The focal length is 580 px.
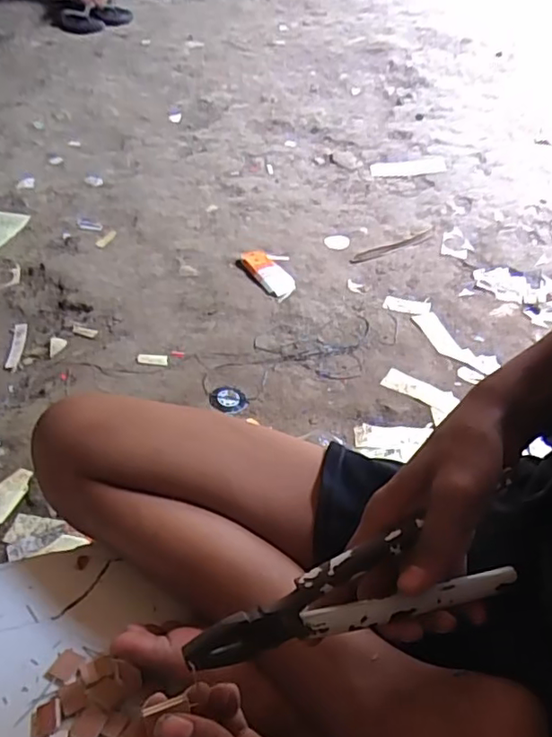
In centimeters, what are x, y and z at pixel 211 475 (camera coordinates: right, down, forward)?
(-5.3, 9.6, 48.2)

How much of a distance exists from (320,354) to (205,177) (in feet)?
1.989

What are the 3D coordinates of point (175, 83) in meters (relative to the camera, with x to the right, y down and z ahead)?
(-0.270, -0.749, 1.845)

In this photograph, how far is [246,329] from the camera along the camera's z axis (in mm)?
979

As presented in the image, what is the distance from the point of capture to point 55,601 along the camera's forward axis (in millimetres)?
500

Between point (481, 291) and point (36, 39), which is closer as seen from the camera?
point (481, 291)

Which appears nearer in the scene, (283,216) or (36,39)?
(283,216)

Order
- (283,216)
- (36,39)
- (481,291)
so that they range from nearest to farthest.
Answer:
(481,291) → (283,216) → (36,39)

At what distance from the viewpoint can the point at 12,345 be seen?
40.45 inches

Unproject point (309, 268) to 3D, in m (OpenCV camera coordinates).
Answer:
(0.066, -0.161, 1.132)

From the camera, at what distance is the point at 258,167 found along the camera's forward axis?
1.451 m

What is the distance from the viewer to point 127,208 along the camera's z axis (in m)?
1.285

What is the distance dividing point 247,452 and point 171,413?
81 mm

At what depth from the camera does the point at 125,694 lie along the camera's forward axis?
1.413ft

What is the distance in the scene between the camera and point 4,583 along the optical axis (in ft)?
1.688

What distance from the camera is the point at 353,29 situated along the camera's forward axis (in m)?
2.303

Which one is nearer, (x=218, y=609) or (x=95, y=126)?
(x=218, y=609)

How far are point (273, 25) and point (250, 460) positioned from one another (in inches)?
85.51

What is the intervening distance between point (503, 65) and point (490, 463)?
2.040 metres

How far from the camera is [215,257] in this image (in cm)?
115.7

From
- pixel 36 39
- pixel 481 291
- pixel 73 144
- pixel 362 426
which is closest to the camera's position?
pixel 362 426

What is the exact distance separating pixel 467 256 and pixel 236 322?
489mm

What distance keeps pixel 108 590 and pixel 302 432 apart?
37.5 cm
